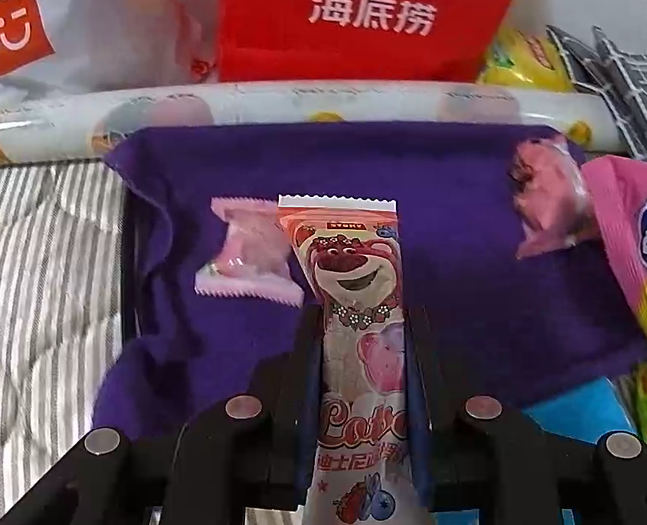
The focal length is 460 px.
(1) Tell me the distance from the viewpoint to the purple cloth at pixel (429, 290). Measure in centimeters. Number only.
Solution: 27.2
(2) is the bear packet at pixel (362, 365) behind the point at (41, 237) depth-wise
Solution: nope
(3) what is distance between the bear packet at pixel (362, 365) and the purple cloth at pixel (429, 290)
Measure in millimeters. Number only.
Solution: 172
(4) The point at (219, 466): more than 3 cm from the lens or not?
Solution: yep
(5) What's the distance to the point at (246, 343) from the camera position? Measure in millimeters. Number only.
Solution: 235
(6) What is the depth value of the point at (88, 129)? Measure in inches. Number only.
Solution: 10.3
